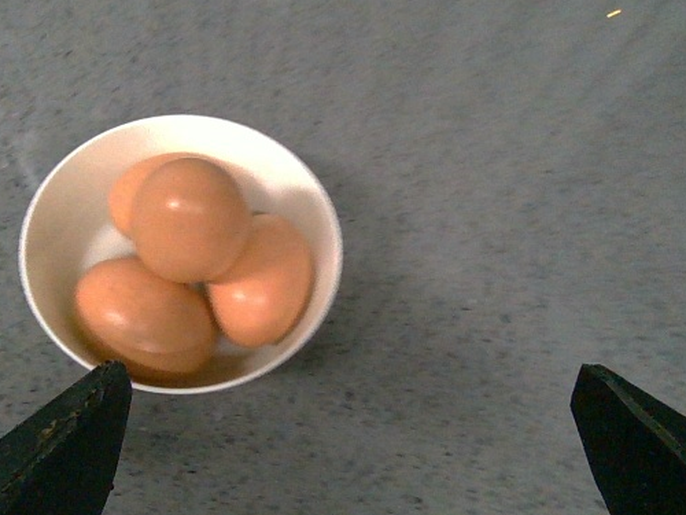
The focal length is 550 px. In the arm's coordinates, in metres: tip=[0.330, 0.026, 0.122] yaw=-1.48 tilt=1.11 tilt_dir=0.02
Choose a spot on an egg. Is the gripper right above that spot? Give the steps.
Egg: at (259, 298)
Where the gripper would land: (267, 502)
Offset right in the image: about -0.010 m
Offset up in the image: about 0.065 m
Image right, in the arm's axes = (cos(yaw), sin(yaw)) = (cos(-1.48), sin(-1.48)) = (0.091, -0.996)
Image up, in the arm's axes = (-sin(yaw), cos(yaw)) = (0.996, 0.091)
Move = offset right * image right + offset up * image up = -0.010 * (0.091, -0.996) + 0.065 * (0.996, 0.091) = (0.064, 0.016) m
Goal = tip + move = (0.330, 0.026) + (0.064, 0.016) = (0.394, 0.042) m
Distance to move = sqrt(0.064^2 + 0.016^2) = 0.066 m
Lined up (within 0.02 m)? 0.066 >= 0.02, so no
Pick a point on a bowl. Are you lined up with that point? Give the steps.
Bowl: at (67, 232)
Where the gripper would land: (267, 502)
Offset right in the image: about -0.089 m
Offset up in the image: about 0.091 m
Image right, in the arm's axes = (cos(yaw), sin(yaw)) = (cos(-1.48), sin(-1.48)) = (0.091, -0.996)
Image up, in the arm's axes = (-sin(yaw), cos(yaw)) = (0.996, 0.091)
Move = offset right * image right + offset up * image up = -0.089 * (0.091, -0.996) + 0.091 * (0.996, 0.091) = (0.083, 0.097) m
Goal = tip + move = (0.330, 0.026) + (0.083, 0.097) = (0.413, 0.123) m
Distance to move = sqrt(0.083^2 + 0.097^2) = 0.128 m
Lined up (within 0.02 m)? 0.128 >= 0.02, so no
